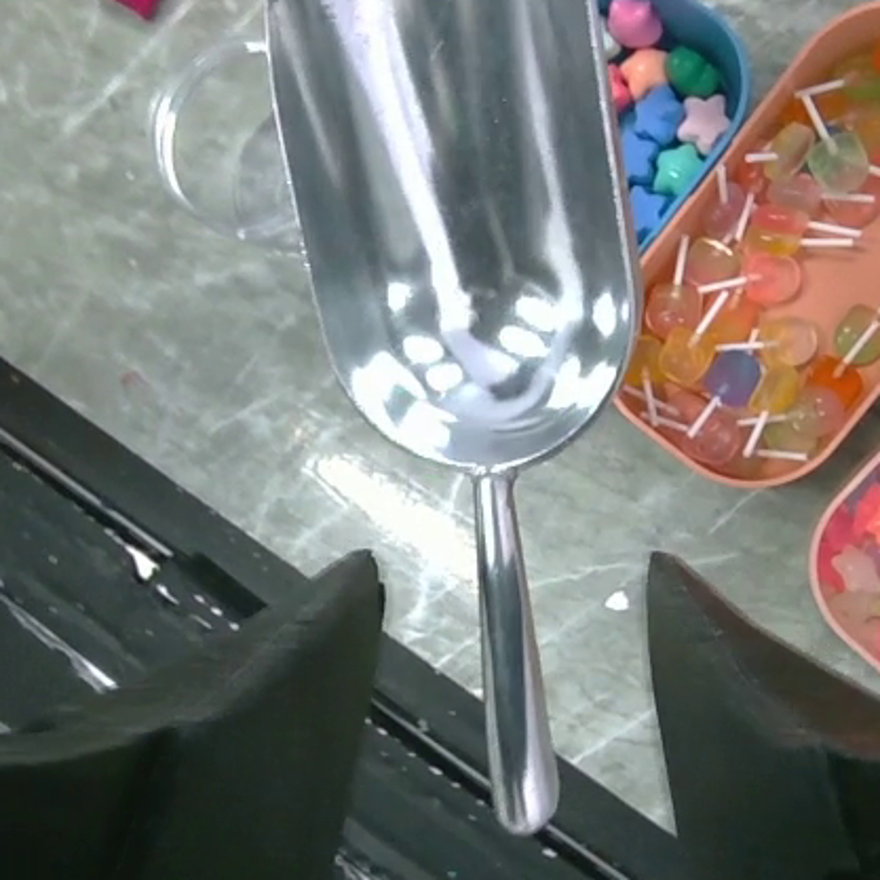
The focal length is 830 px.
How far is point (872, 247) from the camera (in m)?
0.33
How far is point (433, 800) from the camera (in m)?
0.38
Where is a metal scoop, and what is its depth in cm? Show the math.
Location: (452, 203)
Opposite edges: (356, 408), (625, 365)
Size in the image = √((625 − 356)² + (408 − 365)²) = 272 px
Actual size ≈ 5.0 cm
Distance from the camera = focal length × actual size ÷ size in the image = 830 × 5.0 ÷ 272 = 15.3 cm
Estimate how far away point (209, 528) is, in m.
0.41
